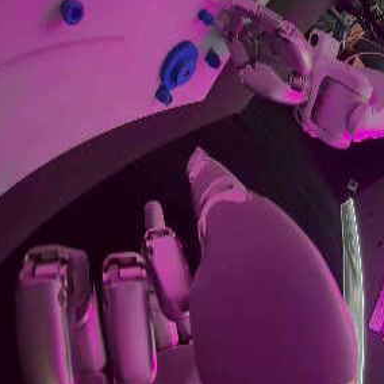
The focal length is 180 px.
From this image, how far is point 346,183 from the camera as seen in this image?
1.84 meters

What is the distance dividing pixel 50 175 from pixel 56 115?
0.08m

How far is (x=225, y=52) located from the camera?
0.31m

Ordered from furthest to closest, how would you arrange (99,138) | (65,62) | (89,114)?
(99,138), (89,114), (65,62)

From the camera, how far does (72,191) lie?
267mm

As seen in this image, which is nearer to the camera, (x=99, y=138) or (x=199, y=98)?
(x=99, y=138)

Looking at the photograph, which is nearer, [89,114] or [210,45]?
[89,114]

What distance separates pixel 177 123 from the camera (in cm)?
42.8

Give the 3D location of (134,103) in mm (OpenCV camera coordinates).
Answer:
(-80, -101, 245)

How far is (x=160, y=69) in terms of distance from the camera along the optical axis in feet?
0.76

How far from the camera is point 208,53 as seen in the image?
0.28m

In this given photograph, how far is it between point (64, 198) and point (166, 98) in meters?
0.20

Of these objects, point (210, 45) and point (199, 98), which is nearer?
point (210, 45)

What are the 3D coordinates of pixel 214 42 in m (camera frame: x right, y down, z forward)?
(0.032, -0.196, 0.267)

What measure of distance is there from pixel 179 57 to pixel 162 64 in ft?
0.07

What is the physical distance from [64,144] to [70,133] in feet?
0.04

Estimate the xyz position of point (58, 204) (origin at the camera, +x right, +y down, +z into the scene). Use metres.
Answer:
(-0.215, 0.007, 0.253)

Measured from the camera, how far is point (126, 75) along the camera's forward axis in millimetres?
194

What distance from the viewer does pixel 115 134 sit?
0.27 m

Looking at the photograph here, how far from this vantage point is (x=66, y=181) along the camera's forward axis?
241 millimetres

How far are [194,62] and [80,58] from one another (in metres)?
0.16

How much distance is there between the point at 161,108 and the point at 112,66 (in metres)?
0.14

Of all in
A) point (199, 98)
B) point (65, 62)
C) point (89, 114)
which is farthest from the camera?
point (199, 98)
